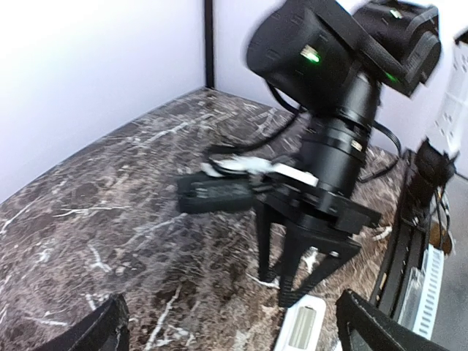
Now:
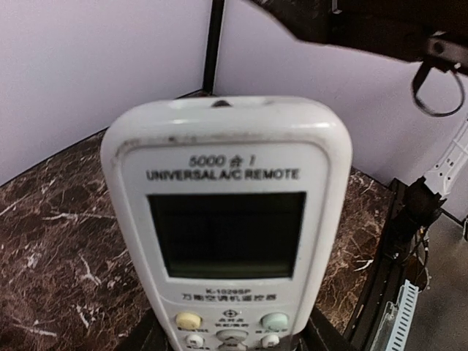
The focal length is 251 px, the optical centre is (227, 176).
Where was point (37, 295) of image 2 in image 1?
[48, 287]
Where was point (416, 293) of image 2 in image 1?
[442, 258]
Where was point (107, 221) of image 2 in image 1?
[116, 211]
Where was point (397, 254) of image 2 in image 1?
[416, 219]
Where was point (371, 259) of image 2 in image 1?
[390, 226]
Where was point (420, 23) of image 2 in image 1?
moved
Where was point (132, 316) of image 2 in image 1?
[141, 300]
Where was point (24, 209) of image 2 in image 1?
[36, 210]
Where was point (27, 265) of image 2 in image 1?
[39, 260]
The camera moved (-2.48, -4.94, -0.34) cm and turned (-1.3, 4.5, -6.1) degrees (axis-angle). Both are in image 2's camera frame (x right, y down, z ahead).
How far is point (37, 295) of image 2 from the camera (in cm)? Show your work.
Same point in image 1: (48, 287)
Lens distortion: too large to triangulate
Estimated depth ≈ 28.6 cm
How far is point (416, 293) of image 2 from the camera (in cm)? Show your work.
Same point in image 1: (442, 258)
Lens distortion: too large to triangulate
Estimated depth ≈ 36.2 cm
